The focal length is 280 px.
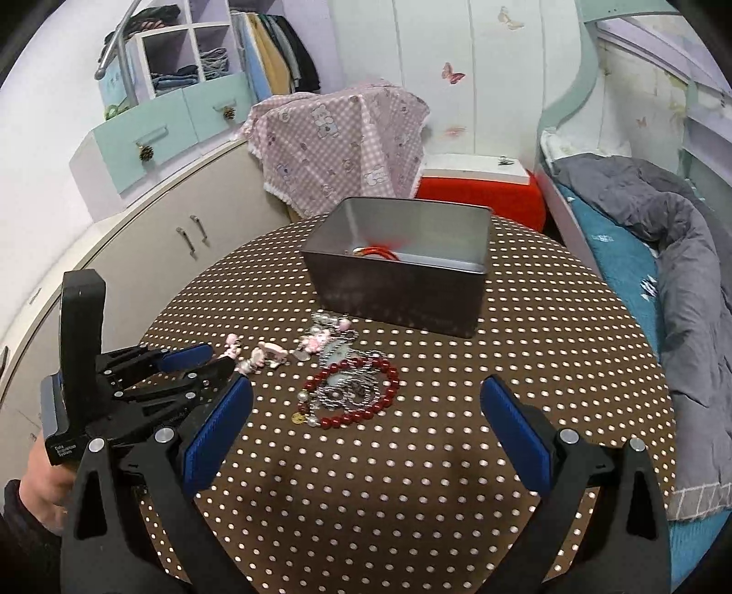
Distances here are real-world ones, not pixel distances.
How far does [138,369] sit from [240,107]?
116.2 cm

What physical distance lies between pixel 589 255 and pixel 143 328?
1.37 metres

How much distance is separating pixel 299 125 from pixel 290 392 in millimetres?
988

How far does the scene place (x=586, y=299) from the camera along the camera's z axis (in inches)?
8.53

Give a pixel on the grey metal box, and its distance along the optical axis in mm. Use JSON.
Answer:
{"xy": [398, 267], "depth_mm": 187}

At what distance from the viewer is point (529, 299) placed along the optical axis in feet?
0.75

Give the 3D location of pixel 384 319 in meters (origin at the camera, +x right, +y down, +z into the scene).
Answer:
(0.017, 0.017, 0.234)

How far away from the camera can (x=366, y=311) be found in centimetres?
23.6

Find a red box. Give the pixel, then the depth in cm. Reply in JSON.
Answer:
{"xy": [481, 191], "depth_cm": 122.3}

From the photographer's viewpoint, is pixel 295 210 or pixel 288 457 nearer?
pixel 288 457

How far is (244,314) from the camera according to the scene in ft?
0.89

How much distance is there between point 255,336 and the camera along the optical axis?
248 millimetres

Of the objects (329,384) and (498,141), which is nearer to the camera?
(329,384)

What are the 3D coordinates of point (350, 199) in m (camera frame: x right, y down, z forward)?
(-0.014, -0.097, 0.266)

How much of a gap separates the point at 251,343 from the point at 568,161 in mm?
1441

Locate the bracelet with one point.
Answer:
[355, 395]

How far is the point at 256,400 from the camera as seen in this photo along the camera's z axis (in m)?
0.20

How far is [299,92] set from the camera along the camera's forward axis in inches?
40.59

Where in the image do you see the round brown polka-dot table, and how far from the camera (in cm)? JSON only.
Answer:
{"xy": [412, 480], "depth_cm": 14.5}

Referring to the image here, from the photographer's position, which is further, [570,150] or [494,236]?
[570,150]

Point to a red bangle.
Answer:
(378, 251)

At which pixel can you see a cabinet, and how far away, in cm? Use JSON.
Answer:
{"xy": [151, 255], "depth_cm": 61.6}

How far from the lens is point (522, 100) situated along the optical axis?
105.6 cm
